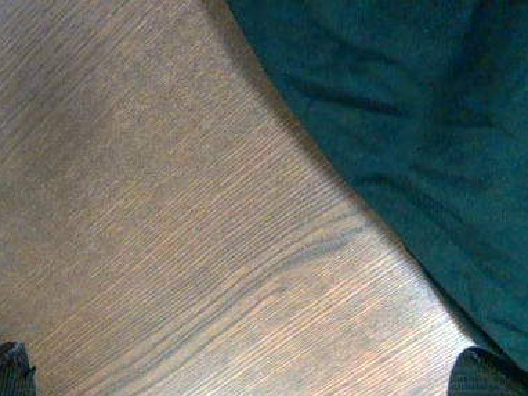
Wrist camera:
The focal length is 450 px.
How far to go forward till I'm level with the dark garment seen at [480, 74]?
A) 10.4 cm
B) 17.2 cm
B)
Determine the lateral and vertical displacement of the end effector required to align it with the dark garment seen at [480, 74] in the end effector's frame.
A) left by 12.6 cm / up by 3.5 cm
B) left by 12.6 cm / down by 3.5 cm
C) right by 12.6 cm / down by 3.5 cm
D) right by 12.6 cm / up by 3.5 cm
D)
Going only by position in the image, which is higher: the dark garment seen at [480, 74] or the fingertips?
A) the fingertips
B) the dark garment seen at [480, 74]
B)
